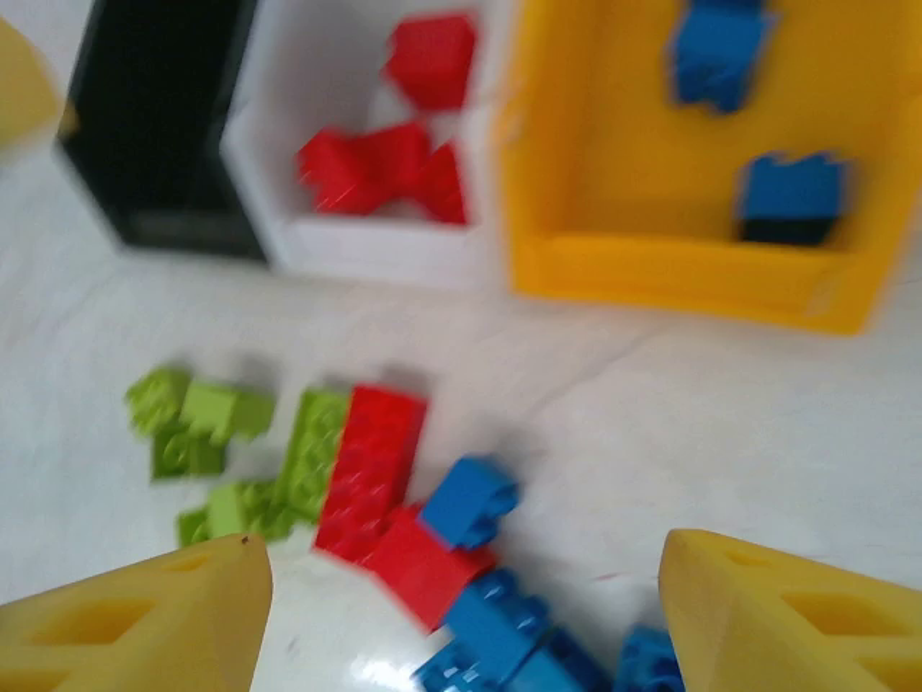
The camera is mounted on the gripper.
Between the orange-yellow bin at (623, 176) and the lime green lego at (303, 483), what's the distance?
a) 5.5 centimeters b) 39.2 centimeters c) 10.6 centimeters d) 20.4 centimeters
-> d)
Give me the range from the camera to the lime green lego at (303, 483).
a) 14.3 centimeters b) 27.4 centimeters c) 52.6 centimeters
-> b)
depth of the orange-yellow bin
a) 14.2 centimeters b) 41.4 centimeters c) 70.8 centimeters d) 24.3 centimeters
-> d)
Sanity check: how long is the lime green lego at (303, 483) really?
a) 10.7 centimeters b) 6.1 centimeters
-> b)
